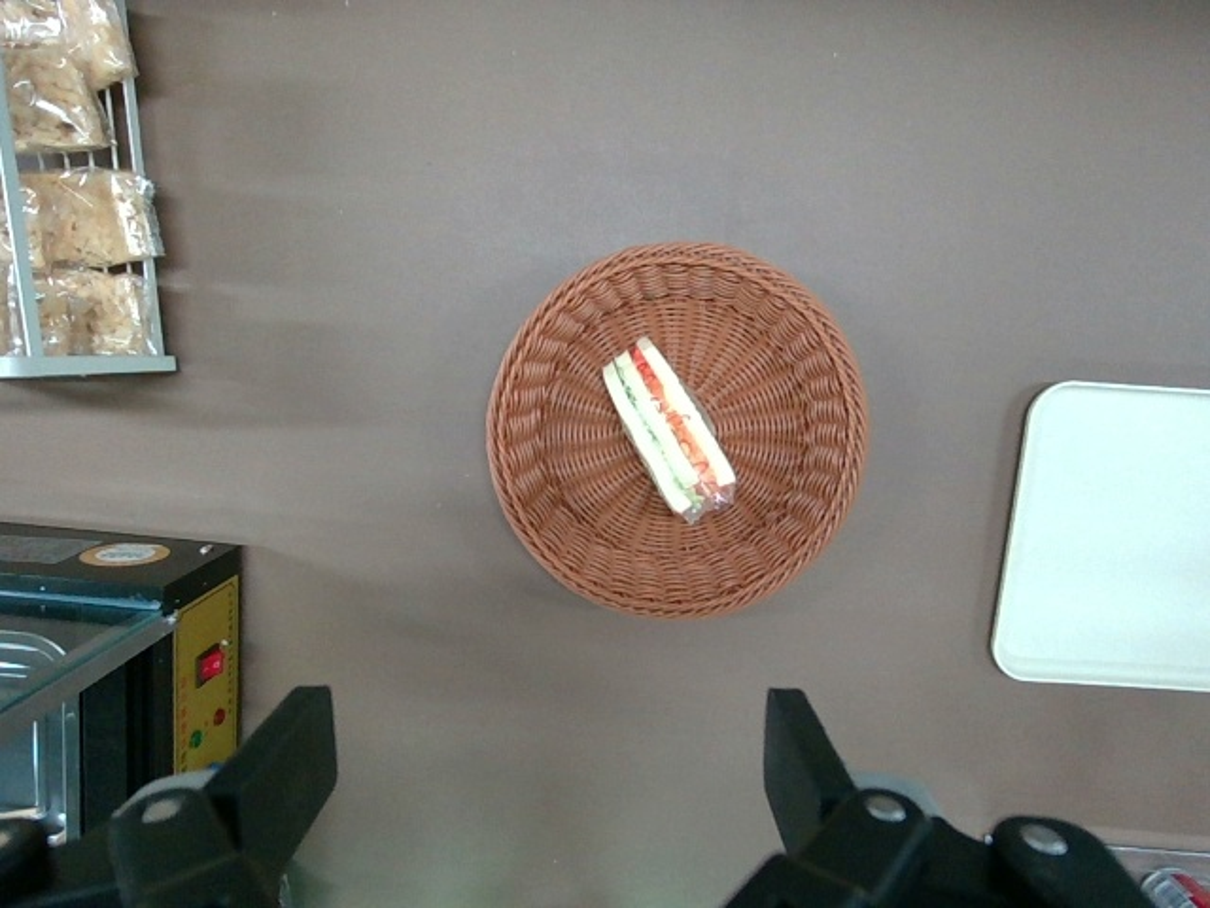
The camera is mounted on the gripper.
1. How wide does the round reddish-brown wicker basket at (551, 492) measure in cm?
29.3 cm
2. Width of the sandwich at (666, 430) please. Measure in cm.
5.3 cm
3. Range to the cream tray at (1114, 530) in cm?
63.3 cm
4. Of the round reddish-brown wicker basket at (551, 492) and the sandwich at (666, 430), which has the smaller depth?
the sandwich
